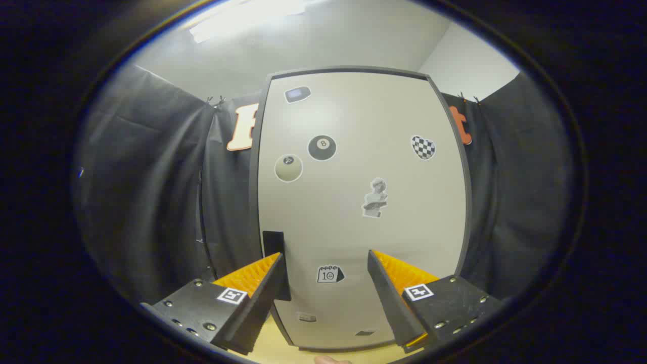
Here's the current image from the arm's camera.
[request] What's the grasp width for the black eight ball at column 322, row 148?
[reply] Around 4.0 centimetres
[request] Compute the depth of the pale ball at column 288, row 168 in camera coordinates.
[reply] Around 23.4 centimetres
